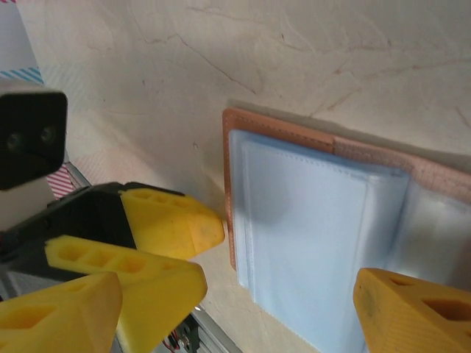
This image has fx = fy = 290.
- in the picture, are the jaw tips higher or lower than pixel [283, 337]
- higher
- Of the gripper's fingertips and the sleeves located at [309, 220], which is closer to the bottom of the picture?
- the gripper's fingertips
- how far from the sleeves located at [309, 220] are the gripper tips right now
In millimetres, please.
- 37 mm
